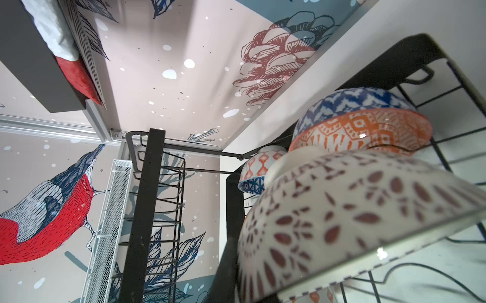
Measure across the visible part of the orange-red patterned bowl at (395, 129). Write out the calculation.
Physical span ≈ 9.7 cm
Opposite edges: (308, 128), (432, 132)
Span in pixels = √((432 - 308)² + (132 - 128)²) = 124 px
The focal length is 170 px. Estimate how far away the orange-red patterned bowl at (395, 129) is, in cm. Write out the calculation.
Depth = focal length × physical span / span in pixels = 170 × 9.7 / 124 = 13.3 cm
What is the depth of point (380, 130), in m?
0.123
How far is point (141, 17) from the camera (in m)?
0.291
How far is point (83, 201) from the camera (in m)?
0.547
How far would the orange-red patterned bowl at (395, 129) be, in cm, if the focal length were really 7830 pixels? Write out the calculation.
Depth = focal length × physical span / span in pixels = 7830 × 9.7 / 124 = 612.5 cm
